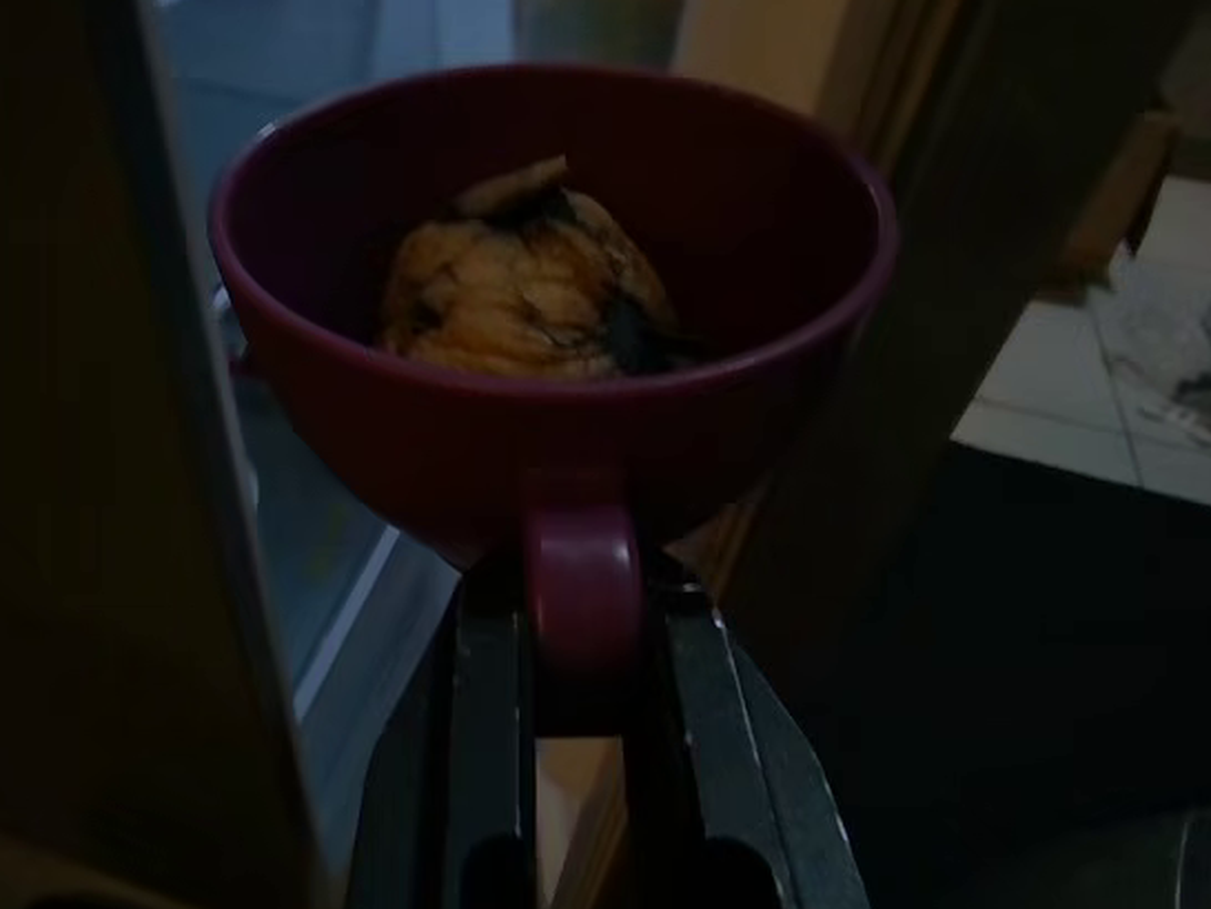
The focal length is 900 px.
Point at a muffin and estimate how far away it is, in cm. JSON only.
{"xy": [528, 289], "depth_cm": 15.5}
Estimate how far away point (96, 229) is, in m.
0.311
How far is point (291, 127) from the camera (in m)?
0.144
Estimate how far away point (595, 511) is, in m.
0.094
